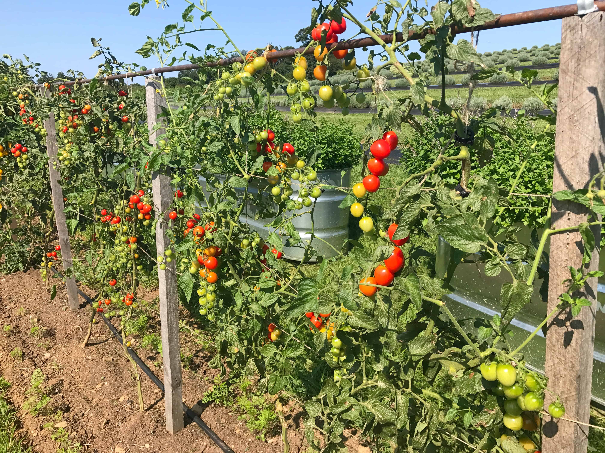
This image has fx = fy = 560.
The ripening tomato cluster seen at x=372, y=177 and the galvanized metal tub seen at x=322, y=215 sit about 2171 mm from each other.
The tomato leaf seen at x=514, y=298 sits 938 mm from the camera.
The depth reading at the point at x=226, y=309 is 1687 mm.
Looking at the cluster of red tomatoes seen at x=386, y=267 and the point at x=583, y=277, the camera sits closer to the point at x=583, y=277.
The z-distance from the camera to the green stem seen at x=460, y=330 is 996 mm.
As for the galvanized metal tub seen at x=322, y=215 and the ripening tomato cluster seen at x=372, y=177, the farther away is the galvanized metal tub.
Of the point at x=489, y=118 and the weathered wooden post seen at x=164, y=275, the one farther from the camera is the weathered wooden post seen at x=164, y=275.
